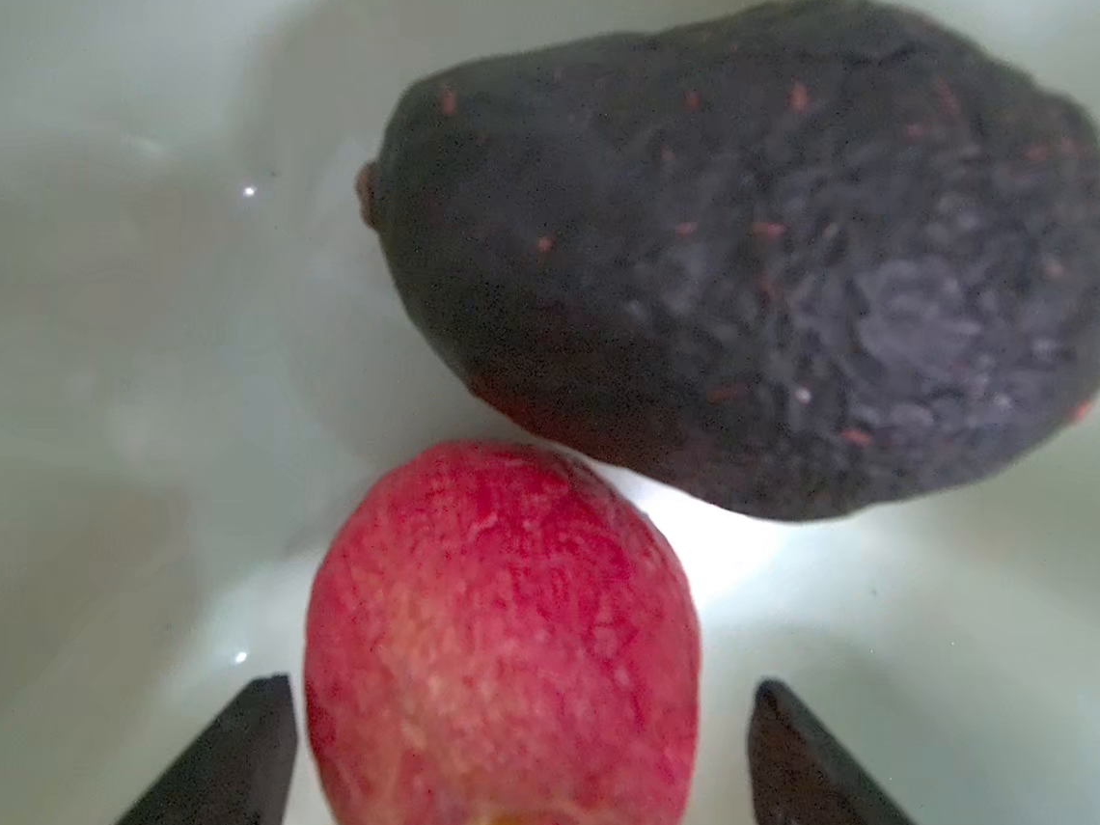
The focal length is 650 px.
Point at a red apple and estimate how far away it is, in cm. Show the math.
Pixel: (504, 623)
Endpoints: (305, 694), (698, 694)
Span in the image = 698 - 305 = 393 px
Real span ≈ 5.1 cm
Distance = focal length × real span / span in the image = 650 × 5.1 / 393 = 8.4 cm
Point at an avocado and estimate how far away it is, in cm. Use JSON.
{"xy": [760, 245], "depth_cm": 6.5}
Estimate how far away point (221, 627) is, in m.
0.12
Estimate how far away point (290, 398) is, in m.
0.11
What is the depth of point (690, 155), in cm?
6.6
